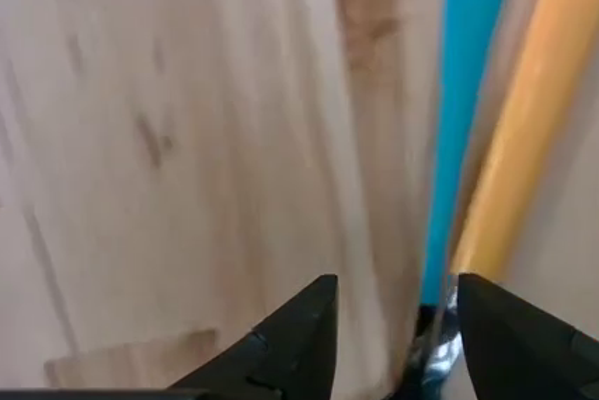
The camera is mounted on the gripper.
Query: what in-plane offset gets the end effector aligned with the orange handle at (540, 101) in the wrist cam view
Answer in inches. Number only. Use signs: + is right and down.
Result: +1.5, -1.7
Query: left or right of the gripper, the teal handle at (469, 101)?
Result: right
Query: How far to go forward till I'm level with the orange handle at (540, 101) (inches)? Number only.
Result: 1.0
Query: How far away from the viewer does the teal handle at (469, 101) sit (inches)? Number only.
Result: 4.7
